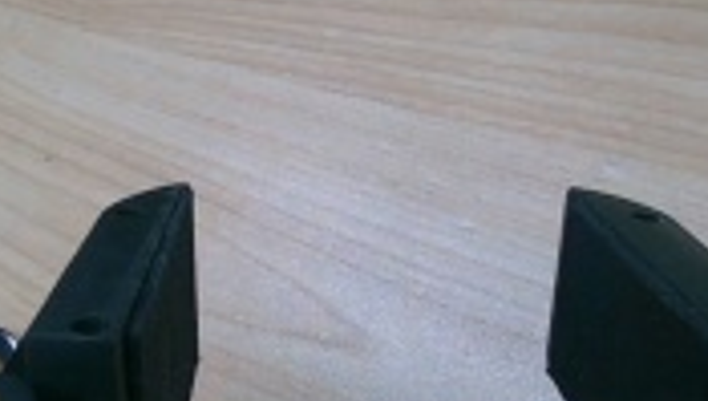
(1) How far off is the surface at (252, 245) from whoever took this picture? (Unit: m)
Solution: 0.160 metres.
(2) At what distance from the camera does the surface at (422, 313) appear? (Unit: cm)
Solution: 14.5 centimetres.
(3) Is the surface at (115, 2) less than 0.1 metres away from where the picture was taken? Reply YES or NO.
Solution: NO.
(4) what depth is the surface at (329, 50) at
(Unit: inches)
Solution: 7.4 inches.
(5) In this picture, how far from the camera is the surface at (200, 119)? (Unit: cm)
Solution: 18.2 centimetres.
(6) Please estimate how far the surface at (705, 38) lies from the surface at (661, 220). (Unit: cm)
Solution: 9.0 centimetres.
